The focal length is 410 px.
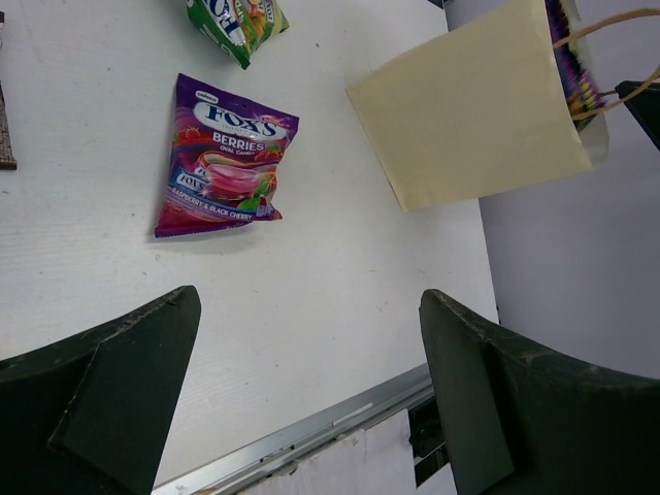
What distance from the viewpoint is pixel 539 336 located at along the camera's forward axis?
816 mm

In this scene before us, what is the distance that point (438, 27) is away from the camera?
80.4cm

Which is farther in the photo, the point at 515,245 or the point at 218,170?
the point at 515,245

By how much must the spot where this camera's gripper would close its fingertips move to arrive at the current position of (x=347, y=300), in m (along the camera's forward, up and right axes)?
(0.391, -0.049, 0.038)

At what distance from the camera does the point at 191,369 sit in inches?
15.40

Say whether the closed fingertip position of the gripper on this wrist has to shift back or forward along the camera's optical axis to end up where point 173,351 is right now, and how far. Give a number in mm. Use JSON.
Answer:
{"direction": "back", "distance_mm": 24}

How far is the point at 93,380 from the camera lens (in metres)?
0.08

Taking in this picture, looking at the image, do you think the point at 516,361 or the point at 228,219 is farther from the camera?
the point at 228,219

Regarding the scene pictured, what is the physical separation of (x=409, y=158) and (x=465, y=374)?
53.1cm

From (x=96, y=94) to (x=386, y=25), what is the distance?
1.663ft

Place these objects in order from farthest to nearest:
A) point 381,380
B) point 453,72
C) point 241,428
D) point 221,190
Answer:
point 381,380 → point 453,72 → point 241,428 → point 221,190

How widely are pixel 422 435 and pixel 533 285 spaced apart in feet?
1.35

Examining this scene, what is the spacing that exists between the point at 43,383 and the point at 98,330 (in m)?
0.03

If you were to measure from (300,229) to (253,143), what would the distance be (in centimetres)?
12.5

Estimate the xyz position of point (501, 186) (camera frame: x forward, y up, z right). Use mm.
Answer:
(531, 86, 236)

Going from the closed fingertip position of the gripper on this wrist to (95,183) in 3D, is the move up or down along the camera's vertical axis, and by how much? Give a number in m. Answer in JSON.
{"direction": "up", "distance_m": 0.077}

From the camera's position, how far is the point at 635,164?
675 mm

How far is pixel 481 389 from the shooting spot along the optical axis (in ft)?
0.30

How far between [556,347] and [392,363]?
1.383 feet

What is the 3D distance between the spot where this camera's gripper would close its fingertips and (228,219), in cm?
25.7

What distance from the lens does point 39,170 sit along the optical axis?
12.96 inches

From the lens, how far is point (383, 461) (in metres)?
0.54

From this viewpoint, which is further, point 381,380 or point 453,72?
point 381,380

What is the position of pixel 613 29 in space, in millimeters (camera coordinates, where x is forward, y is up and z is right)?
(681, 377, 494)

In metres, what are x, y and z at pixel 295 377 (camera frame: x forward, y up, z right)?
(0.469, -0.147, -0.031)

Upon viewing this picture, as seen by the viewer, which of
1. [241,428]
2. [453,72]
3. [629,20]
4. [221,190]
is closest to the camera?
[221,190]

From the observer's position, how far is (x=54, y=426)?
0.07m
